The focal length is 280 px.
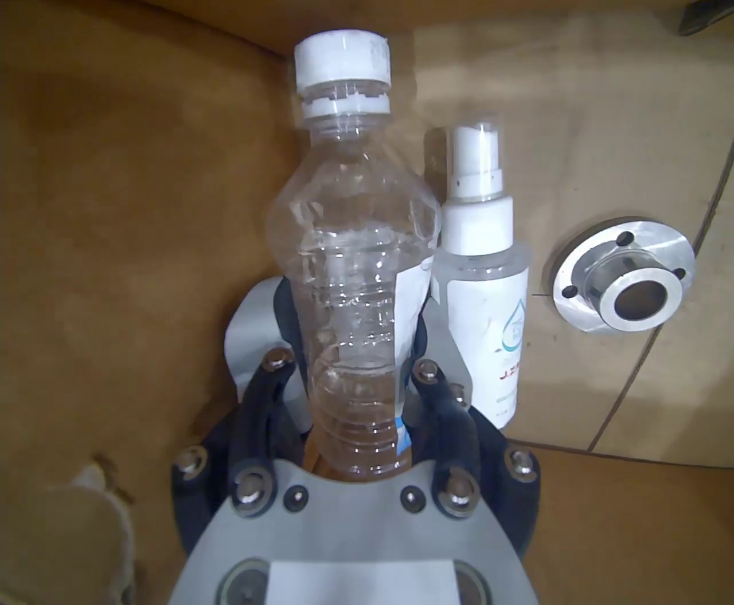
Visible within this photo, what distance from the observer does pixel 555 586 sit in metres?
0.109

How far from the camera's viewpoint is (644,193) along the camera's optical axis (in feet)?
0.347

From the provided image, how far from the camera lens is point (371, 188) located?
0.084 metres

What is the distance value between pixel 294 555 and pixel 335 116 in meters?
0.110

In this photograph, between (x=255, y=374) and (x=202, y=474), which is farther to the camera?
(x=255, y=374)

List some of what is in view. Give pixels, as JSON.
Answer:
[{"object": "spray bottle", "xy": [487, 309]}, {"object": "clear plastic bottle", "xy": [350, 240]}]

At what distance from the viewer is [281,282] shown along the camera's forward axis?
4.76 inches

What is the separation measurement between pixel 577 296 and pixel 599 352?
1.54 inches

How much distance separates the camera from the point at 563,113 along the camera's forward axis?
10.1 cm

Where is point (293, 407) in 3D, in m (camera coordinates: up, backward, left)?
(-0.034, -0.089, 0.021)

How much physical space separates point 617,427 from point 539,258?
0.126m

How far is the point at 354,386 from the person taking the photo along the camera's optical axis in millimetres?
105

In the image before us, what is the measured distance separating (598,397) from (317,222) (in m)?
0.188

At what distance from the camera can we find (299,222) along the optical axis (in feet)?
0.279

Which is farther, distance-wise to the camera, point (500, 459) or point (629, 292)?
point (629, 292)

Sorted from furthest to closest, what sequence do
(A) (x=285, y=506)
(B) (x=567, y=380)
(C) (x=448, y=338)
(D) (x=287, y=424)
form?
(B) (x=567, y=380) → (C) (x=448, y=338) → (D) (x=287, y=424) → (A) (x=285, y=506)

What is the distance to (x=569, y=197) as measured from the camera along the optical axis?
0.114 meters

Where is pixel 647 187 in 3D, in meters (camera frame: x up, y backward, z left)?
(0.049, -0.105, -0.122)
